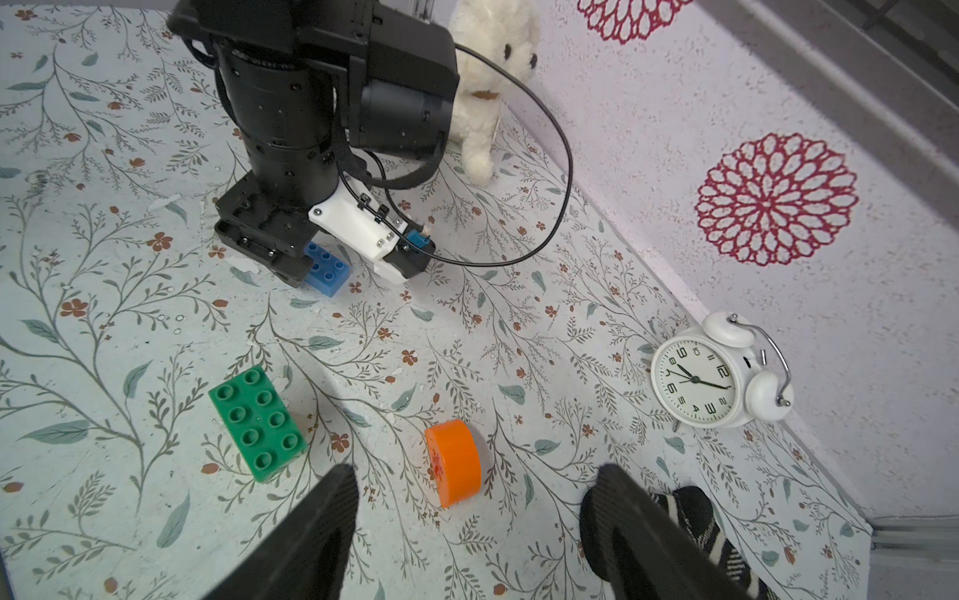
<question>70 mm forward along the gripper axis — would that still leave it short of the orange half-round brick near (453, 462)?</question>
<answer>Yes</answer>
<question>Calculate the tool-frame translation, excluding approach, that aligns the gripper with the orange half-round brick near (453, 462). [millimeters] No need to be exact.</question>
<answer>20 mm to the left, 159 mm down</answer>
